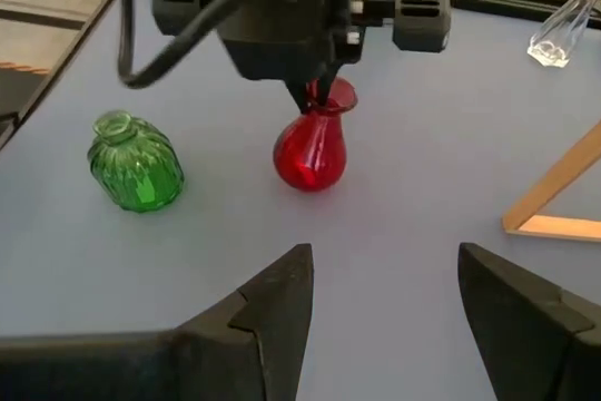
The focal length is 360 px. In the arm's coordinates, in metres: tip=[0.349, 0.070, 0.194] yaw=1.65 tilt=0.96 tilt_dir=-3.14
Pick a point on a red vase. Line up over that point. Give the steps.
Red vase: pixel (312, 150)
Going straight down, the gripper lands at: (333, 370)
Error right in the picture ≈ -0.028 m
Error up in the picture ≈ 0.153 m
Picture right, in the arm's axes = (cos(yaw), sin(yaw)) = (cos(1.65), sin(1.65)) = (-0.079, 0.997)
Picture up, in the arm's axes = (-sin(yaw), cos(yaw)) = (-0.997, -0.079)
Move = error right × picture right + error up × picture up = -0.028 × (-0.079, 0.997) + 0.153 × (-0.997, -0.079) = (-0.150, -0.040) m
Target = tip + move = (0.349, 0.070) + (-0.150, -0.040) = (0.199, 0.030) m
Distance to move = √((-0.150)² + (-0.040)²) = 0.155 m
Lined up before the move (within 0.02 m)? 0.155 ≥ 0.02, so no
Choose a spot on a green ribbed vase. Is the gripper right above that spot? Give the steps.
Green ribbed vase: pixel (135, 163)
Going straight down, the gripper lands at: (333, 370)
Error right in the picture ≈ -0.165 m
Error up in the picture ≈ 0.134 m
Picture right, in the arm's axes = (cos(yaw), sin(yaw)) = (cos(1.65), sin(1.65)) = (-0.079, 0.997)
Picture up, in the arm's axes = (-sin(yaw), cos(yaw)) = (-0.997, -0.079)
Move = error right × picture right + error up × picture up = -0.165 × (-0.079, 0.997) + 0.134 × (-0.997, -0.079) = (-0.121, -0.175) m
Target = tip + move = (0.349, 0.070) + (-0.121, -0.175) = (0.228, -0.105) m
Distance to move = √((-0.121)² + (-0.175)²) = 0.213 m
Lined up (within 0.02 m)? 0.213 ≥ 0.02, so no
